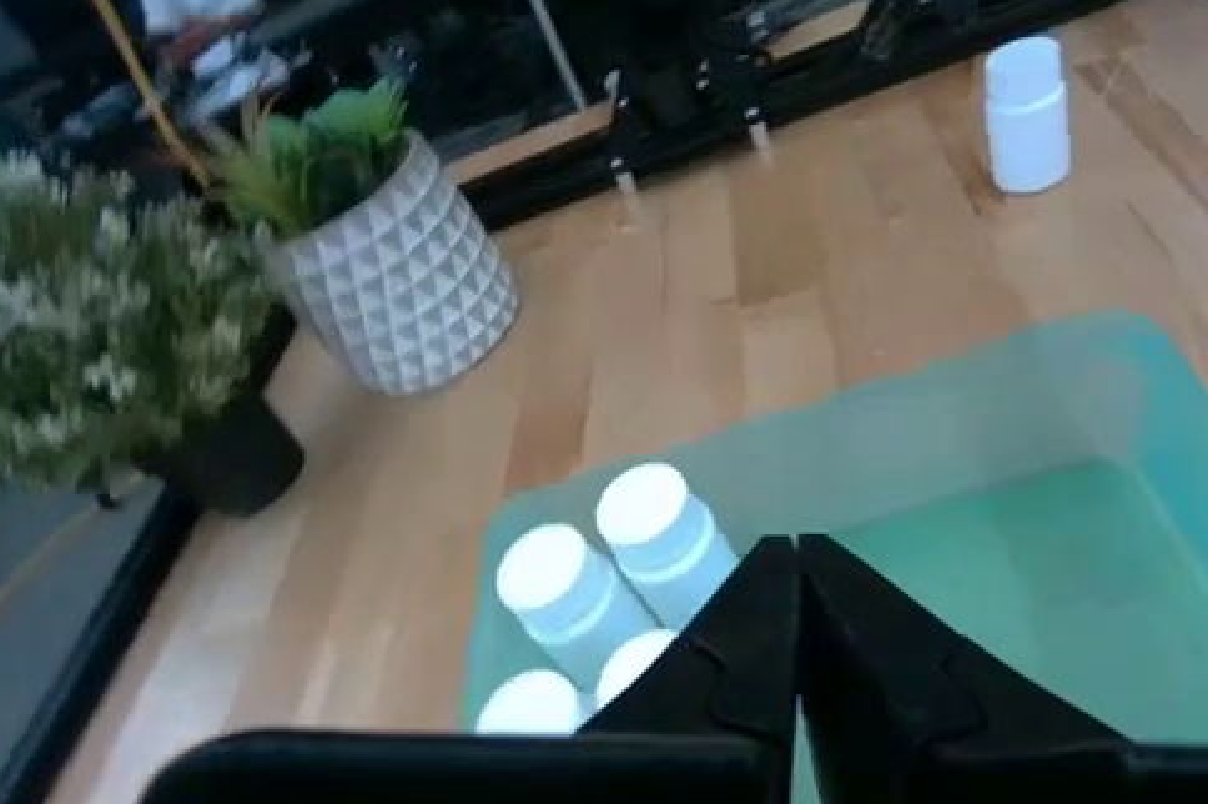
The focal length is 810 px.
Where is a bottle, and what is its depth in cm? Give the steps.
Pixel: (1024, 76)
Edges: (1020, 40), (1033, 192)
Size in the image = √((1033 − 1020)² + (192 − 40)²) = 153 px
Physical size ≈ 8.0 cm
Depth = focal length × physical size / size in the image = 810 × 8.0 / 153 = 42.4 cm
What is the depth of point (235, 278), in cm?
44.1
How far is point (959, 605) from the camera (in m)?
0.30
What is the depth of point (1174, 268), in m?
0.38
